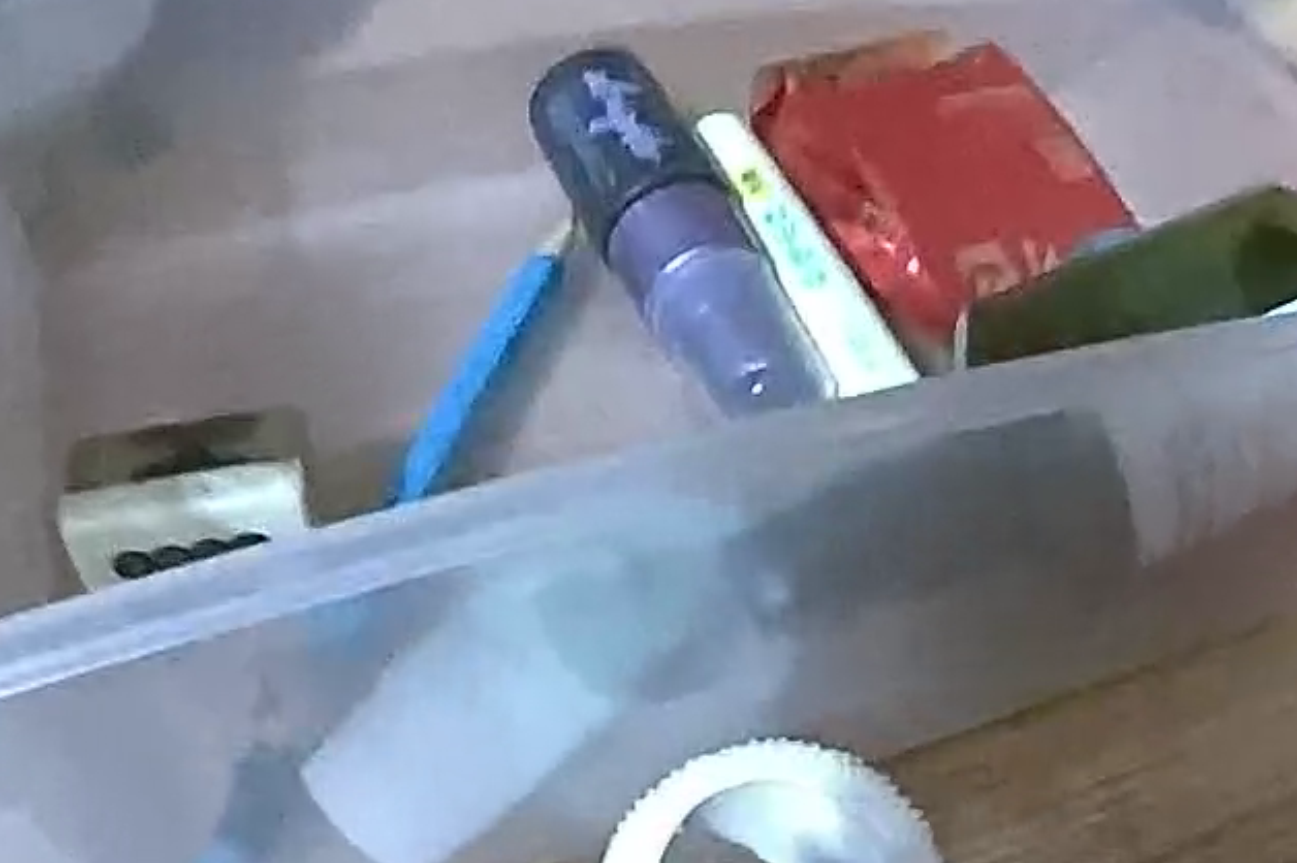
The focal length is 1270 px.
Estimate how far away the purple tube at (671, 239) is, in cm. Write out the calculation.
Real size ≈ 2.4 cm
Endpoints: (610, 271), (737, 205)
Size in pixels = √((737 − 610)² + (271 − 205)²) = 143 px
Distance = focal length × real size ÷ size in pixels = 1270 × 2.4 ÷ 143 = 21.3 cm
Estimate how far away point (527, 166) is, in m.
0.250
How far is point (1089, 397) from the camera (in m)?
0.116
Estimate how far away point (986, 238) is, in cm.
22.1
